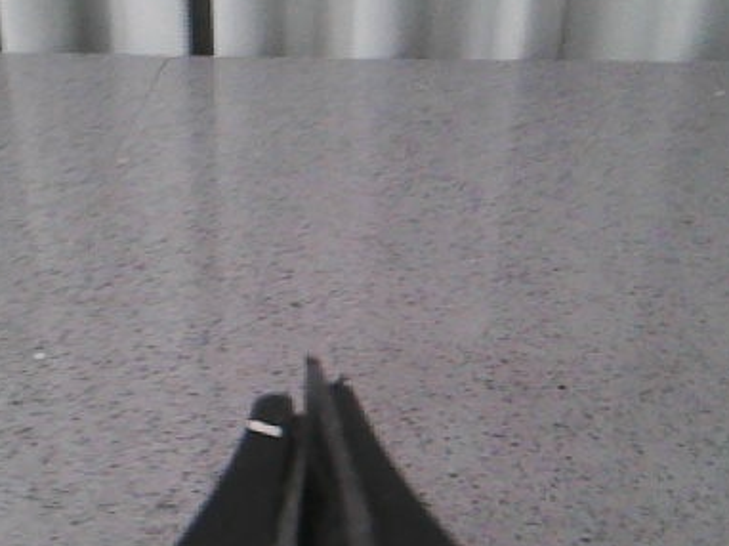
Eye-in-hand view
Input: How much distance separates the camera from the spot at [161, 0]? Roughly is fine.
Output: 74 cm
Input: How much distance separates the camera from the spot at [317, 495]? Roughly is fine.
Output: 9 cm
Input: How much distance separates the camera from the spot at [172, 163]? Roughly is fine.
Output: 58 cm
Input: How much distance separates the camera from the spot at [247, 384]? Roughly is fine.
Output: 39 cm
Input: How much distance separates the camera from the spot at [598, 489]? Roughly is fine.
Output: 35 cm
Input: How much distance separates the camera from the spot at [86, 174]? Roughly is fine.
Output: 56 cm
